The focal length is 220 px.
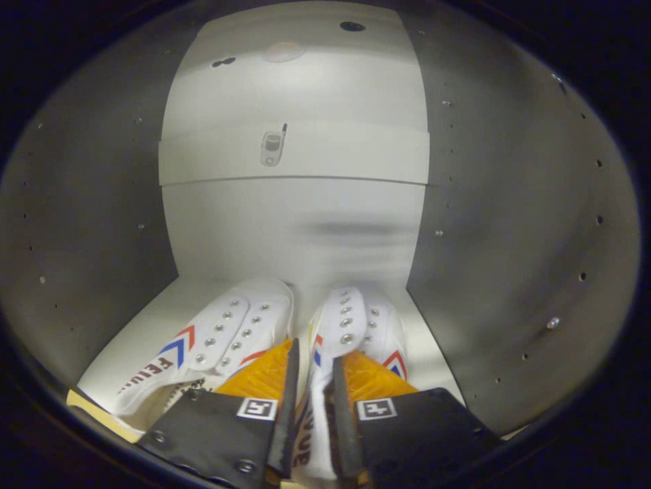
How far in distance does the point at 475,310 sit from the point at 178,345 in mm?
223

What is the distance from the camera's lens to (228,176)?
0.739 feet

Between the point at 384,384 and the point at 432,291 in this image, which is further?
the point at 432,291

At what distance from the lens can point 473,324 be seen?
0.433 feet

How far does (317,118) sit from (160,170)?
20.7 cm

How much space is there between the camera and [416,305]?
248 millimetres

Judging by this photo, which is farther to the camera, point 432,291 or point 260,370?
point 432,291

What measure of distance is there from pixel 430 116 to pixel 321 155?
139 millimetres

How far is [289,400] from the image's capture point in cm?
6.8

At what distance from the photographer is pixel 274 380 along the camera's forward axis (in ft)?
0.275

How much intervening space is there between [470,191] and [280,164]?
0.188 meters

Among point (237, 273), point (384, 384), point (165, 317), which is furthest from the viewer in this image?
point (237, 273)

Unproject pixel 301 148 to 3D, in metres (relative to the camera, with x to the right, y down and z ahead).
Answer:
(-0.025, -0.118, 0.217)

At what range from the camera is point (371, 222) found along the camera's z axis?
0.823 ft

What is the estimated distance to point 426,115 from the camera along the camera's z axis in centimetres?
19.8

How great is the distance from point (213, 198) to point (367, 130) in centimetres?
19.5

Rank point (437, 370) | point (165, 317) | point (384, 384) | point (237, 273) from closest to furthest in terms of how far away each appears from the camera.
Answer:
1. point (384, 384)
2. point (437, 370)
3. point (165, 317)
4. point (237, 273)

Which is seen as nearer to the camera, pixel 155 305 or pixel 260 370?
pixel 260 370

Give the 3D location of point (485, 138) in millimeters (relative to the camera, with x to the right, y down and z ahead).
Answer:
(118, -91, 112)

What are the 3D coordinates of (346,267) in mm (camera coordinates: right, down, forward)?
(26, 33, 274)

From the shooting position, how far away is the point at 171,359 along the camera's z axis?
0.341ft

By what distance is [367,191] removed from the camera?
236 mm

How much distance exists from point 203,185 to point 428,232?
0.266m
